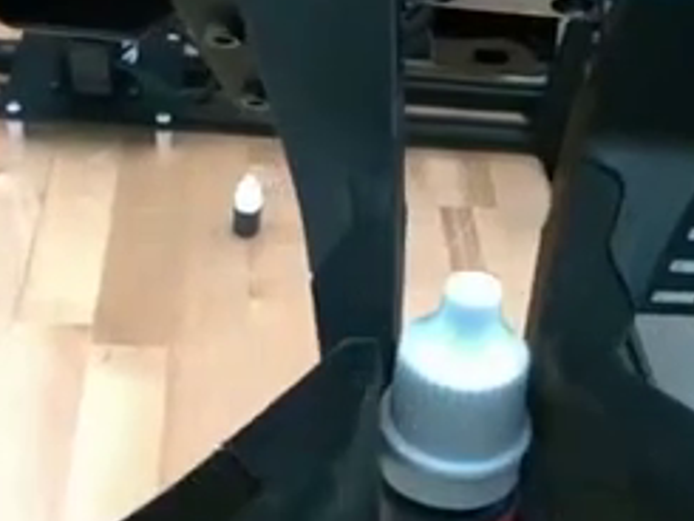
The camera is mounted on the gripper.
Input: How far is the food coloring bottle @ (451, 448) from me, looking through this camera? No need to be exact.
Output: Approx. 10 cm
Input: depth check: point (298, 55) vs point (236, 443), which is farther
Output: Point (298, 55)
Input: Tell me how far into the scene point (446, 83) sits, measured from the camera. No need to be exact.
Output: Approx. 78 cm
